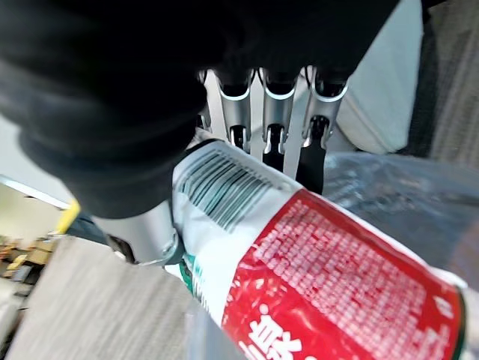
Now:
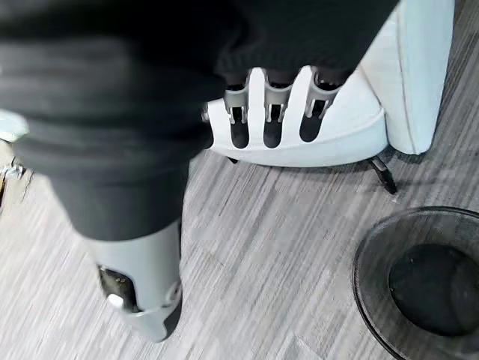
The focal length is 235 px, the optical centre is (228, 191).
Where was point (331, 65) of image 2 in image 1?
on the gripper
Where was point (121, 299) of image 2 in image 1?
on the gripper
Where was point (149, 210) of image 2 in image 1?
on the gripper
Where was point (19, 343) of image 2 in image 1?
out of view
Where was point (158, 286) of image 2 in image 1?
on the gripper
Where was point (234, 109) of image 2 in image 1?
on the gripper
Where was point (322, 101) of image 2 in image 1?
on the gripper
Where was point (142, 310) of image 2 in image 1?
on the gripper
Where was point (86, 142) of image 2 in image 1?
on the gripper
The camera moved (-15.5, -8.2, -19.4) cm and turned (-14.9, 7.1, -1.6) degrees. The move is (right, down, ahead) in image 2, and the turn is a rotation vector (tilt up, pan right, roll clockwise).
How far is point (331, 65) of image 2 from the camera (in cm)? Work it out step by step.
In image 1: it moves with the camera, so can't triangulate
Estimated depth ≈ 6.5 cm
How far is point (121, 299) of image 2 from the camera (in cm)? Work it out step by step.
In image 1: it moves with the camera, so can't triangulate
Estimated depth ≈ 6.6 cm
